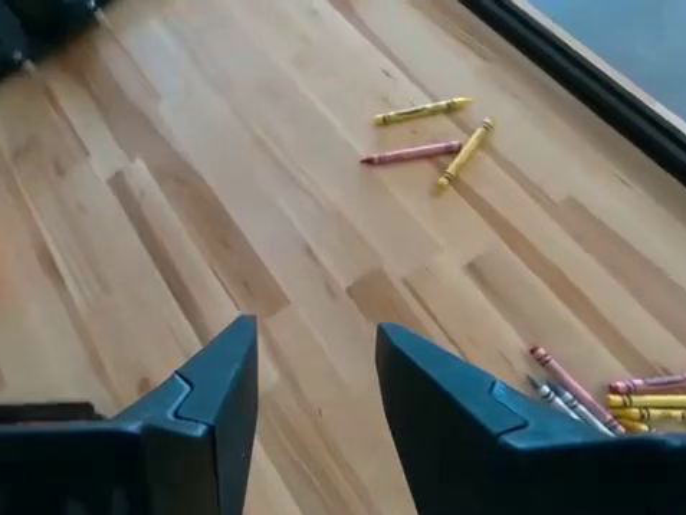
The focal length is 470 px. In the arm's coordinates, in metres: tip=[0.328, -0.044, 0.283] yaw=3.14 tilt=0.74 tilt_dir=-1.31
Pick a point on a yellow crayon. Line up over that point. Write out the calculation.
Yellow crayon: at (443, 107)
Going straight down, the gripper lands at: (383, 404)
Error right in the picture ≈ 0.076 m
Error up in the picture ≈ 0.269 m
Picture right, in the arm's axes = (cos(yaw), sin(yaw)) = (cos(3.14), sin(3.14)) = (-1.000, 0.002)
Picture up, in the arm's axes = (-sin(yaw), cos(yaw)) = (-0.002, -1.000)
Move = error right * picture right + error up * picture up = 0.076 * (-1.000, 0.002) + 0.269 * (-0.002, -1.000) = (-0.077, -0.269) m
New position = tip + move = (0.328, -0.044) + (-0.077, -0.269) = (0.251, -0.313) m
Length of the move = sqrt((-0.077)^2 + (-0.269)^2) = 0.280 m
Lined up before the move (within 0.02 m)? 0.280 >= 0.02, so no
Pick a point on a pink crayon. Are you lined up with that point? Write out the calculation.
Pink crayon: at (550, 364)
Going straight down, the gripper lands at: (383, 404)
Error right in the picture ≈ 0.129 m
Error up in the picture ≈ 0.027 m
Picture right, in the arm's axes = (cos(yaw), sin(yaw)) = (cos(3.14), sin(3.14)) = (-1.000, 0.002)
Picture up, in the arm's axes = (-sin(yaw), cos(yaw)) = (-0.002, -1.000)
Move = error right * picture right + error up * picture up = 0.129 * (-1.000, 0.002) + 0.027 * (-0.002, -1.000) = (-0.129, -0.027) m
New position = tip + move = (0.328, -0.044) + (-0.129, -0.027) = (0.199, -0.071) m
Length of the move = sqrt((-0.129)^2 + (-0.027)^2) = 0.132 m
Lined up (within 0.02 m)? 0.132 >= 0.02, so no
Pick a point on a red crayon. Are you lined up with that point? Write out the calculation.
Red crayon: at (435, 150)
Going straight down, the gripper lands at: (383, 404)
Error right in the picture ≈ 0.063 m
Error up in the picture ≈ 0.223 m
Picture right, in the arm's axes = (cos(yaw), sin(yaw)) = (cos(3.14), sin(3.14)) = (-1.000, 0.002)
Picture up, in the arm's axes = (-sin(yaw), cos(yaw)) = (-0.002, -1.000)
Move = error right * picture right + error up * picture up = 0.063 * (-1.000, 0.002) + 0.223 * (-0.002, -1.000) = (-0.063, -0.223) m
New position = tip + move = (0.328, -0.044) + (-0.063, -0.223) = (0.265, -0.267) m
Length of the move = sqrt((-0.063)^2 + (-0.223)^2) = 0.232 m
Lined up (within 0.02 m)? 0.232 >= 0.02, so no
